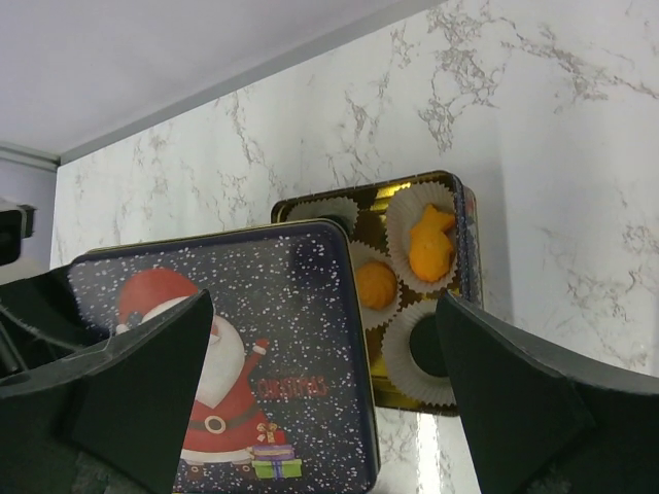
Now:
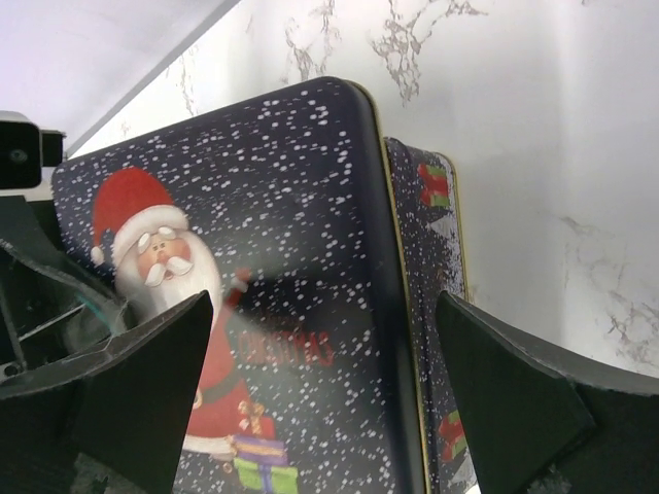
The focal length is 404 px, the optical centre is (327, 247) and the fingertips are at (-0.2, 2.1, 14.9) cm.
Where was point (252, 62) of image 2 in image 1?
[312, 107]
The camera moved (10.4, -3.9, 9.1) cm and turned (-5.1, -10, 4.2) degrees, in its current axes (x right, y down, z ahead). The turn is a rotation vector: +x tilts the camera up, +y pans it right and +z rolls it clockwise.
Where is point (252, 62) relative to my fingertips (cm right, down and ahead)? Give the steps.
In image 1: (312, 107)
Lens distortion: small
Without the rotation = (312, 107) rotated by (5.1, 10, -4.2) degrees = (372, 63)
Shift in x = 372 − 252 = 120 px
Pixels from centre = 372 − 327 = 45 px
Depth = (focal length × move right − pixels from centre × move ahead) / shift = (404 × 10.4 − 45 × 9.1) / 120 = (4201.6 − 409.5) / 120 = 3792.1 / 120 = 31.6 cm
Right of the camera ≈ -5.9 cm
Down from the camera ≈ -14.7 cm
From the fingertips = (right, down, depth) − fingertips = (-5.9, -14.7, 31.6) − (-0.2, 2.1, 14.9) = (-5.7, -16.8, 16.7) cm
Between the fingers? no
